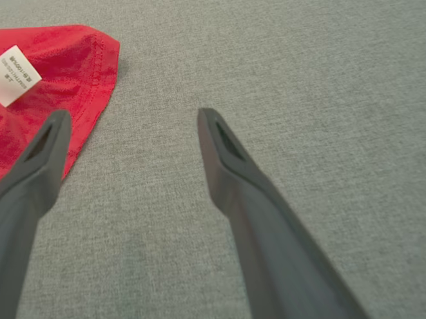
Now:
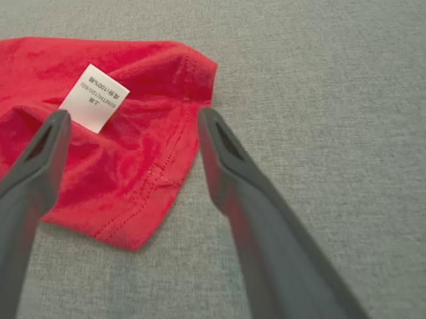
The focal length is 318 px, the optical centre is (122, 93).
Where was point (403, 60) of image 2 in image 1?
[263, 31]
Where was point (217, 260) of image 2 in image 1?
[101, 214]
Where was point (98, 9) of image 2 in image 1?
[17, 17]
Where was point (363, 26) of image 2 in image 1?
[236, 7]
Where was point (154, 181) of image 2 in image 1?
hidden
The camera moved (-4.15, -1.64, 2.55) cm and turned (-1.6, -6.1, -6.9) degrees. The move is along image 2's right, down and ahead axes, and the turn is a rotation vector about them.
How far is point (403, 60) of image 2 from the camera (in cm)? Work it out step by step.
Same point in image 1: (263, 31)
Lens distortion: too large to triangulate
Depth by eye ≈ 18.9 cm
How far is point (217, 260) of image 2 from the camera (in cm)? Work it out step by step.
Same point in image 1: (101, 214)
Lens distortion: small
Corrected for the turn = (101, 214) rotated by (1.6, 6.1, 6.9) degrees = (121, 202)
Shift in x = 121 - 217 = -96 px
Pixels from centre = 121 - 122 = -1 px
Depth = (focal length · move right - pixels from centre · move ahead) / shift = (318 · (-4.15) - (-1) · 2.55) / (-96) = (-1319.7 - (-2.55)) / (-96) = -1317.15 / (-96) = 13.7 cm
